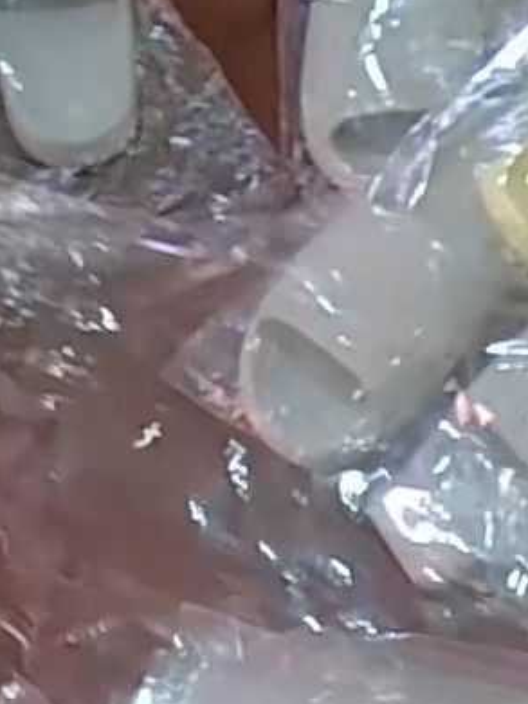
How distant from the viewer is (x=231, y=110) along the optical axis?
787 millimetres

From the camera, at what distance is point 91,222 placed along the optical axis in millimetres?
708

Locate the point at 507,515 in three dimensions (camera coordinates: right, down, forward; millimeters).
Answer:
(120, 81, 578)

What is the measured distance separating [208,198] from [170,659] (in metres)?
0.32

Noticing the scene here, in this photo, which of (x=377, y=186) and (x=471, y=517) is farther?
(x=377, y=186)

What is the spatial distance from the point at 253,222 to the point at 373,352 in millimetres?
135

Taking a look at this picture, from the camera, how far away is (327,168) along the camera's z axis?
0.74m

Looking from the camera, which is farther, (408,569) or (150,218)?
(150,218)

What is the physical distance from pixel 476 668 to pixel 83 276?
31.7 centimetres

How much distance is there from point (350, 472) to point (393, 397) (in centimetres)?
4.8

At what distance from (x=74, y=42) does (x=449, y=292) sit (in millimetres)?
318

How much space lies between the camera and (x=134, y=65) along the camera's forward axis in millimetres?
801

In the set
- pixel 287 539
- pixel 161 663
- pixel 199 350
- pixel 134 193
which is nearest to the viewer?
pixel 161 663

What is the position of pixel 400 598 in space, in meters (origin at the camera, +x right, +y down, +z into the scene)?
(0.066, 0.119, 0.556)

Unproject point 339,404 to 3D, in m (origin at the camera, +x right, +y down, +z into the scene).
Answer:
(0.040, 0.028, 0.624)

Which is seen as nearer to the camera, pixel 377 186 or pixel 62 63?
pixel 377 186

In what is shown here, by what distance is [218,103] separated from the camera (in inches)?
31.15

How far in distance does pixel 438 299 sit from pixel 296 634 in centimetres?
20.5

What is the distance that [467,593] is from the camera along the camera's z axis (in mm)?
558

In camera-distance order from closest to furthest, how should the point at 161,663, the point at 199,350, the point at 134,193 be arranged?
the point at 161,663, the point at 199,350, the point at 134,193

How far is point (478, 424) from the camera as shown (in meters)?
0.60

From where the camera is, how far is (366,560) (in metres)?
0.57

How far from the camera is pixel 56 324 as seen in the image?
0.65 metres
